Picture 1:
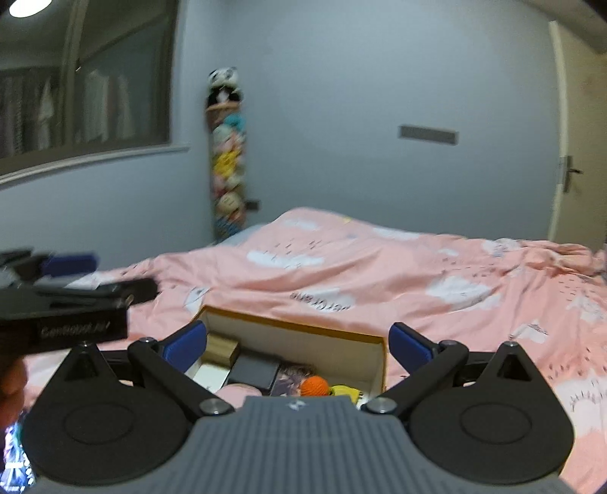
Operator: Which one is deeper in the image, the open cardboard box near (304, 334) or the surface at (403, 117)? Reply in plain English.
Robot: Of the surface at (403, 117) and the open cardboard box near (304, 334), the more remote from the camera is the surface at (403, 117).
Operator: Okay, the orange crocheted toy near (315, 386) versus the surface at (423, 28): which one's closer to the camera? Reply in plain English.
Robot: Of the orange crocheted toy near (315, 386) and the surface at (423, 28), the camera is closer to the orange crocheted toy near (315, 386).
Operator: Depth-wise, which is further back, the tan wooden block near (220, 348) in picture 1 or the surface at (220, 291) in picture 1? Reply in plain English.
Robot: Between the surface at (220, 291) in picture 1 and the tan wooden block near (220, 348) in picture 1, the one that lies farther from the camera is the surface at (220, 291) in picture 1.
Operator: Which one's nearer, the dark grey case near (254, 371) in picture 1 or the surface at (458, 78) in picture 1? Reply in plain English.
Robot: Of the two, the dark grey case near (254, 371) in picture 1 and the surface at (458, 78) in picture 1, the one nearest the camera is the dark grey case near (254, 371) in picture 1.
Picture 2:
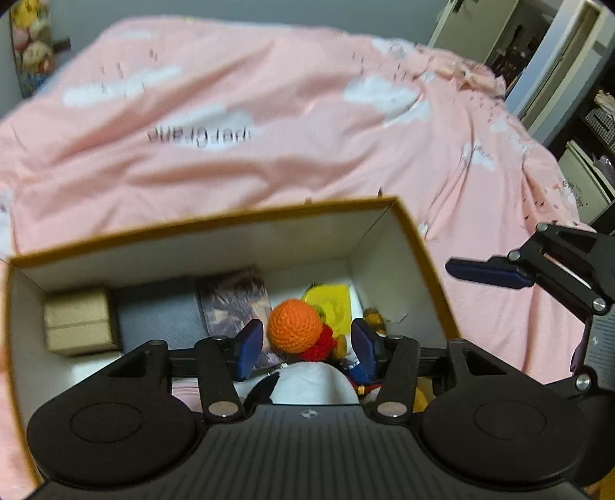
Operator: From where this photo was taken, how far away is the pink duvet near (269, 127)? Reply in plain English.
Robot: The distance from the camera to the pink duvet near (269, 127) is 37.0 cm.
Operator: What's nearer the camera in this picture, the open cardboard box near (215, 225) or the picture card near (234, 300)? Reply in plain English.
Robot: The open cardboard box near (215, 225) and the picture card near (234, 300) differ in depth, and the closer of them is the open cardboard box.
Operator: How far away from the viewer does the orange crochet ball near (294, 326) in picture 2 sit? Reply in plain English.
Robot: The distance between the camera and the orange crochet ball near (294, 326) in picture 2 comes out to 20.9 cm.
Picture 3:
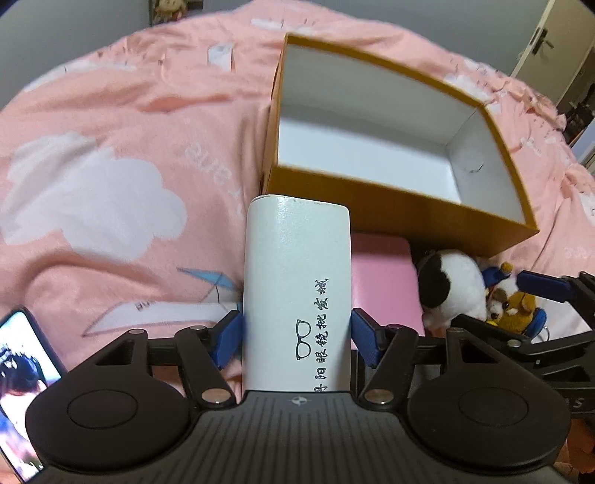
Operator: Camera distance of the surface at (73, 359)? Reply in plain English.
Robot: From the viewpoint of this photo, the surface at (73, 359) is 10.3 cm away.
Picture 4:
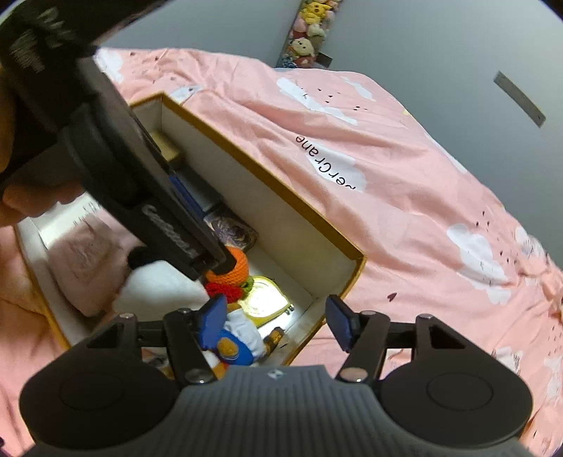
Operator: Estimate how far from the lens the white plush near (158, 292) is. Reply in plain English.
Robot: The range from the camera to the white plush near (158, 292) is 19.3 cm.
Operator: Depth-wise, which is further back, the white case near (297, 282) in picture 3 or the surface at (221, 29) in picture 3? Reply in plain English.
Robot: Looking at the white case near (297, 282) in picture 3 and the surface at (221, 29) in picture 3, the one further back is the surface at (221, 29) in picture 3.
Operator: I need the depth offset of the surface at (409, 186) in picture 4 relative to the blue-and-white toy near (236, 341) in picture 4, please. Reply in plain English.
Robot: The difference in camera distance, the surface at (409, 186) in picture 4 minus the blue-and-white toy near (236, 341) in picture 4, is 21.8 cm.
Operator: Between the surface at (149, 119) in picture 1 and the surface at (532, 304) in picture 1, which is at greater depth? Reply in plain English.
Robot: Between the surface at (149, 119) in picture 1 and the surface at (532, 304) in picture 1, the object deeper in the scene is the surface at (149, 119) in picture 1.
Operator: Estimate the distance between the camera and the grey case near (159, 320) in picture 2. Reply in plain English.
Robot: The estimated depth of the grey case near (159, 320) in picture 2 from the camera is 20.1 cm.
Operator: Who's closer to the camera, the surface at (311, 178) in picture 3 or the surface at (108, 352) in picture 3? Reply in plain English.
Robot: Of the surface at (311, 178) in picture 3 and the surface at (108, 352) in picture 3, the lower depth value goes to the surface at (108, 352) in picture 3.
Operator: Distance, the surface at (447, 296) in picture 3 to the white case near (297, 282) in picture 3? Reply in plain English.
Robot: Measured point to point, the surface at (447, 296) in picture 3 and the white case near (297, 282) in picture 3 are 14.7 cm apart.
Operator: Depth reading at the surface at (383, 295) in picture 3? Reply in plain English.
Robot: The camera sees the surface at (383, 295) in picture 3 at a depth of 21.5 cm.
